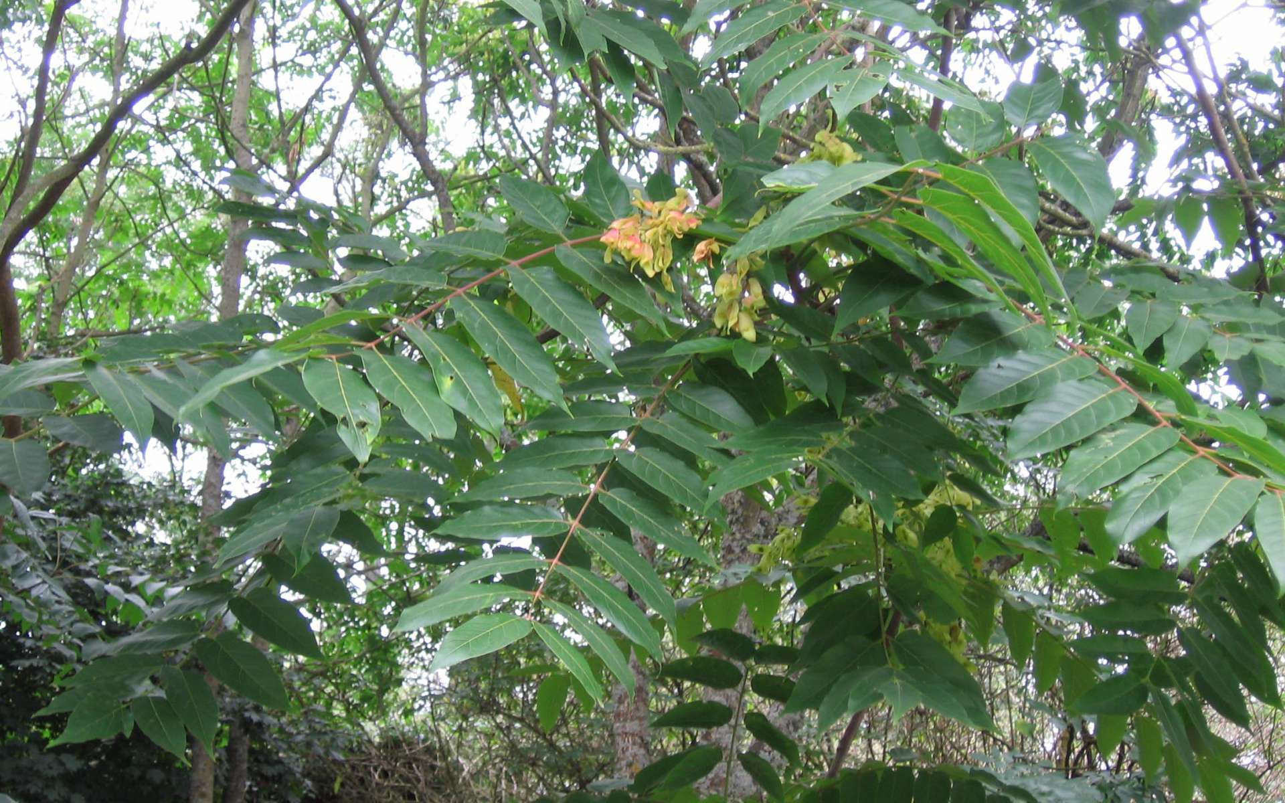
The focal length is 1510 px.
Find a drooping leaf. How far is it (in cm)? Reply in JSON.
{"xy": [1020, 378], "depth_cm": 111.1}
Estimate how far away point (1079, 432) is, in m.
1.059
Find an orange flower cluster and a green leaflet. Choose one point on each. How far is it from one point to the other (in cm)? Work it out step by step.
Orange flower cluster: at (652, 234), depth ≈ 120.0 cm
Green leaflet: at (814, 203), depth ≈ 97.1 cm
Offset in the image plane ≈ 10.3 cm
Depth offset = 120.0 - 97.1 = 22.9 cm
Distance = √(offset in the image plane² + depth offset²) = √(10.3² + 22.9²) = 25.1 cm
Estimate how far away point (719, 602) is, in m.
1.567
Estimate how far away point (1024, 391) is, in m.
1.103
